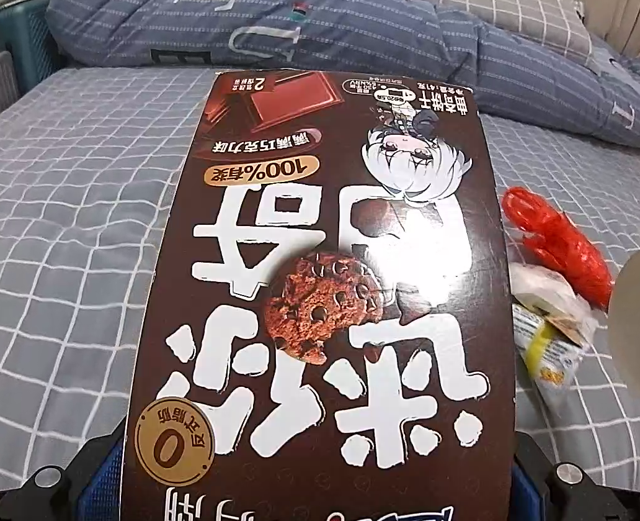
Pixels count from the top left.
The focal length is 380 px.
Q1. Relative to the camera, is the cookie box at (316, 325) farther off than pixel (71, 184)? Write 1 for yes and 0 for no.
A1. 0

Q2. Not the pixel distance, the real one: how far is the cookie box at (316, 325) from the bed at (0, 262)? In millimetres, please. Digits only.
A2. 239

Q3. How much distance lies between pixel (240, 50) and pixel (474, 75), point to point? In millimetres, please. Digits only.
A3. 533

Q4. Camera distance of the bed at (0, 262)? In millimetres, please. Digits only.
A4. 189

